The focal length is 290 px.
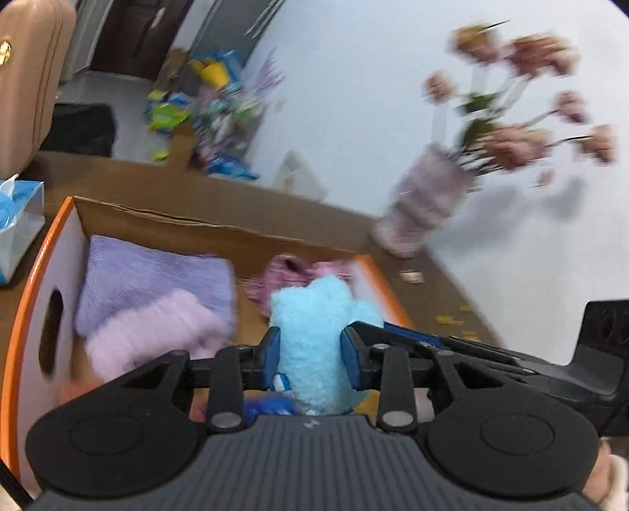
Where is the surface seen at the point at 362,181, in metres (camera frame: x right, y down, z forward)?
(0.178, -0.294, 1.036)

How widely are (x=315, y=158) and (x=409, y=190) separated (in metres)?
0.809

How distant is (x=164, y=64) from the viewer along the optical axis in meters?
2.972

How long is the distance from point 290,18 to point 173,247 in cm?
236.3

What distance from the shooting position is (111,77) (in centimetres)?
270.9

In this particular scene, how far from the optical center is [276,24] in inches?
73.62

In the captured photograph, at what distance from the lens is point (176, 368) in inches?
3.20

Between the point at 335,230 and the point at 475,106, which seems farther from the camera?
the point at 335,230

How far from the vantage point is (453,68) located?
72.5cm

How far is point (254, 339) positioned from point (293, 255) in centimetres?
9.9

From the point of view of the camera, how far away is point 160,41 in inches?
109.30

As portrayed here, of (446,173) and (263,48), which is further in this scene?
(263,48)

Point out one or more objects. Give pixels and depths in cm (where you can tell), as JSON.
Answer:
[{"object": "blurred vase", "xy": [424, 204], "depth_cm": 53.7}, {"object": "tissue pack", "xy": [17, 224]}, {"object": "open box", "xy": [51, 251]}, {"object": "folded purple cloth", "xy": [157, 275], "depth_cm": 22.4}, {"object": "blue plush", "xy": [315, 349], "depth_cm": 14.1}]

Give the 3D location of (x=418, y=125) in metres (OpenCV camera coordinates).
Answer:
(0.344, -0.448, 0.849)

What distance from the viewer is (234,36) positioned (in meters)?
2.014

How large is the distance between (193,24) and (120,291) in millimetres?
4435

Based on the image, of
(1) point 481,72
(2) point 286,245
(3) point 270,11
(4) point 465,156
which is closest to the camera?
(2) point 286,245

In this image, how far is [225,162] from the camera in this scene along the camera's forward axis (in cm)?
169.8
